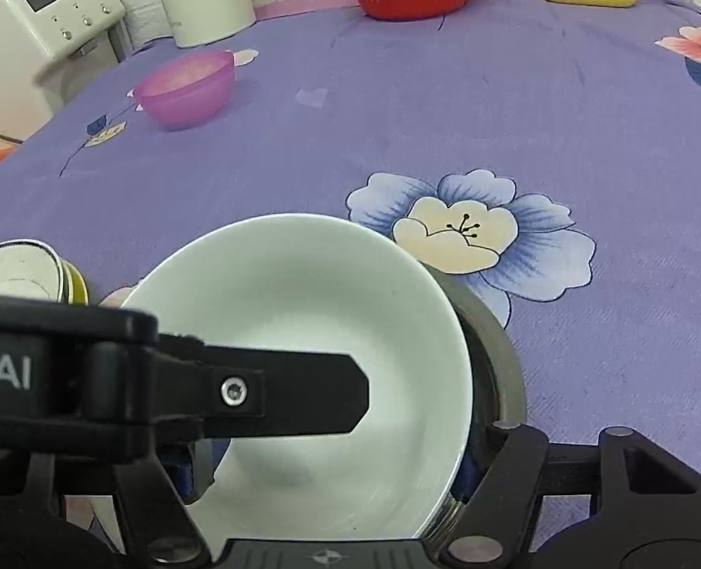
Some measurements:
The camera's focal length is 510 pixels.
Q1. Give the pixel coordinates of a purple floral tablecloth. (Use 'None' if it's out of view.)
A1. (639, 116)

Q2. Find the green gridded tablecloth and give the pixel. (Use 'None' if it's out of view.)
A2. None

